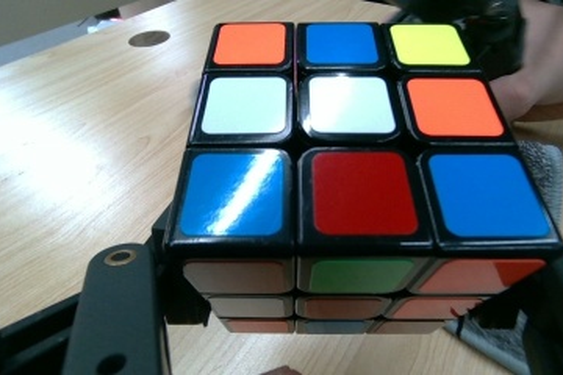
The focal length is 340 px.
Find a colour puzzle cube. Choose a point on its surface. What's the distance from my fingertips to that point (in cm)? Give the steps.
Where the fingertips would meet: pixel (322, 193), depth ≈ 11.2 cm
Colour puzzle cube: pixel (360, 217), depth ≈ 6.0 cm
Ahead = object depth - fingertip depth = 6.0 - 11.2 = -5.2 cm
Right of the fingertips ≈ 0.2 cm
Down from the fingertips ≈ 0.3 cm
Straight-line distance = √(ahead² + right² + down²) = √((-5.2)² + 0.2² + 0.3²) = 5.2 cm
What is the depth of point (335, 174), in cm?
6.5
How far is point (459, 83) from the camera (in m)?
0.078
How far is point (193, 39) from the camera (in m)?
0.405
